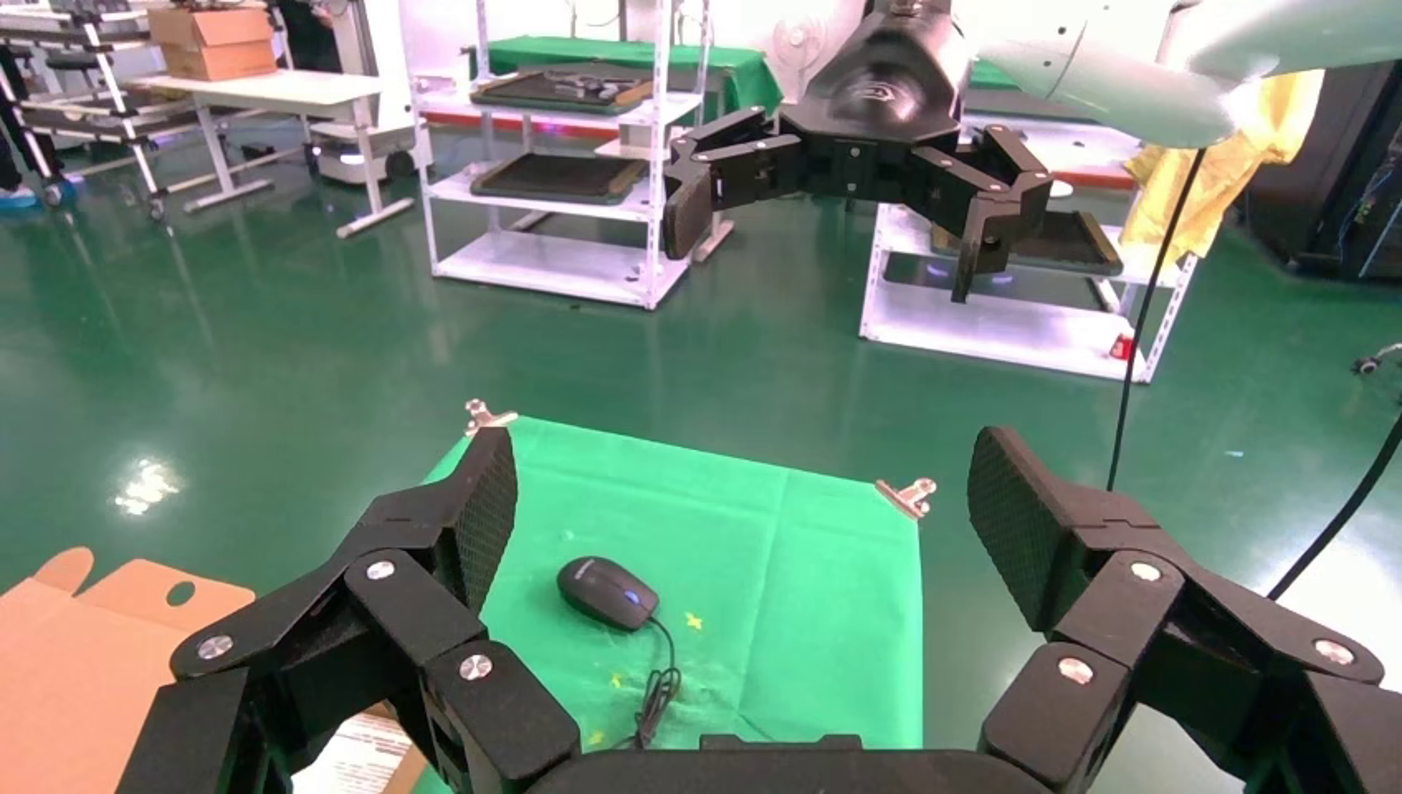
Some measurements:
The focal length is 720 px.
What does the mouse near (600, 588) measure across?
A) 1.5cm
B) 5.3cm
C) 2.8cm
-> B) 5.3cm
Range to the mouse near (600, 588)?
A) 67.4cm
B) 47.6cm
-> A) 67.4cm
